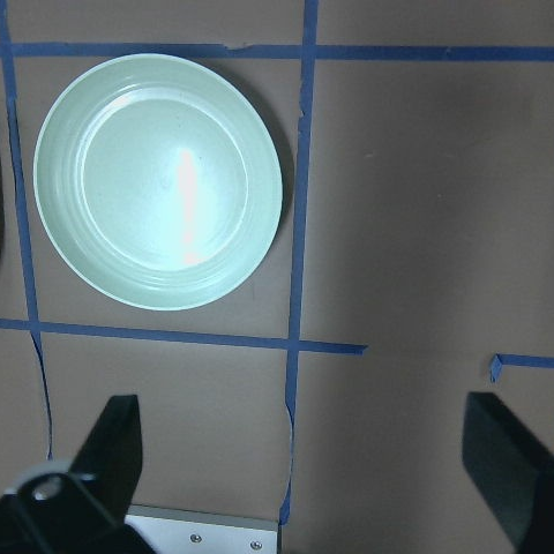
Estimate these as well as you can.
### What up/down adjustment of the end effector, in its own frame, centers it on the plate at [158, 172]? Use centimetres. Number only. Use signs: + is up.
6.2

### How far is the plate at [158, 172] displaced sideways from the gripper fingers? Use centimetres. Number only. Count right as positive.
-10.0

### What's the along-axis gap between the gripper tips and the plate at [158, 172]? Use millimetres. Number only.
286

